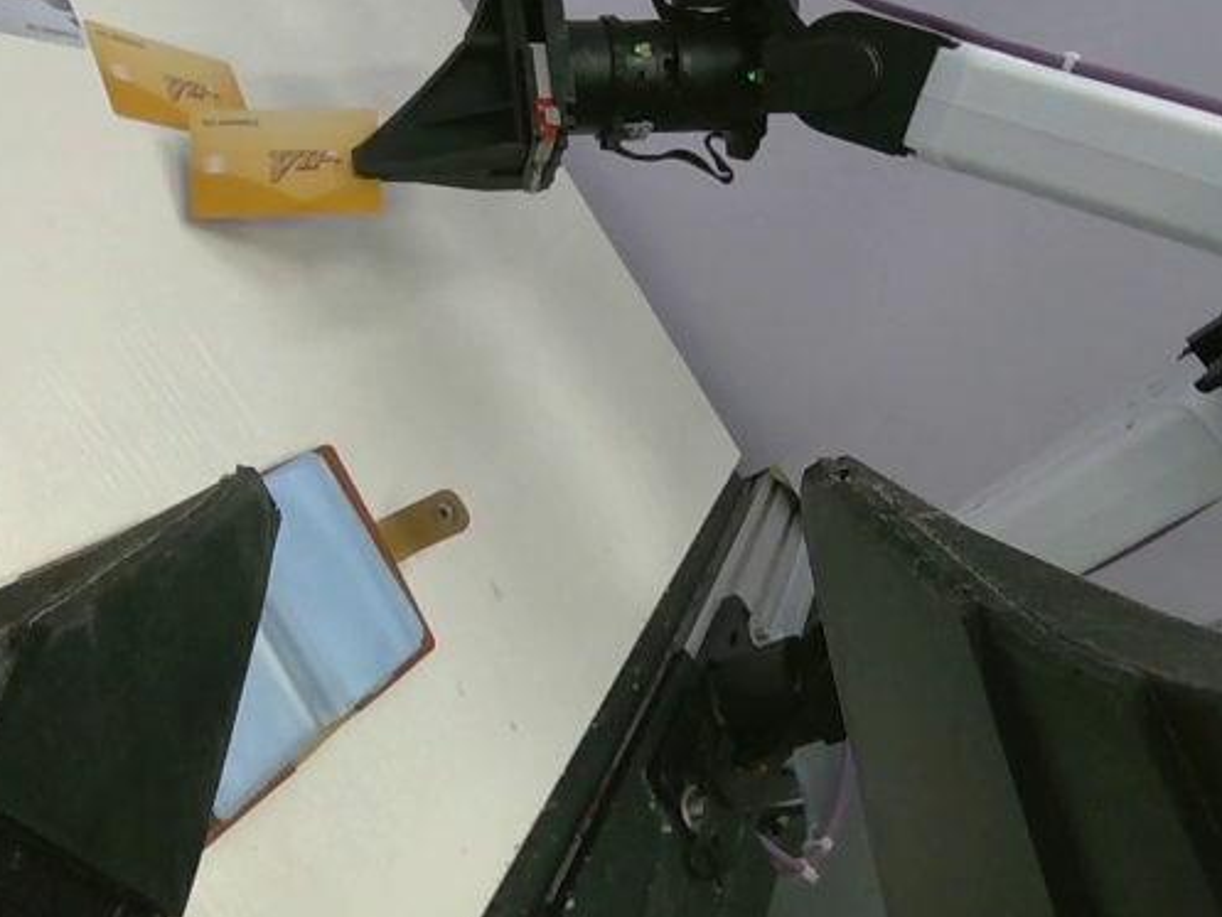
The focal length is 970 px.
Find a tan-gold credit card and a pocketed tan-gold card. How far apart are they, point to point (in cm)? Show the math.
Tan-gold credit card: at (161, 82), depth ~ 46.8 cm
Pocketed tan-gold card: at (274, 161), depth ~ 44.6 cm
Offset across the image ~ 7.7 cm
Depth offset = 46.8 - 44.6 = 2.2 cm
Total distance = sqrt(offset across the image**2 + depth offset**2) = sqrt(7.7**2 + 2.2**2) = 8.0 cm
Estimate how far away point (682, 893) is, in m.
0.494
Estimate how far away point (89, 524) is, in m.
0.332
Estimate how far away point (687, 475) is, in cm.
73.6
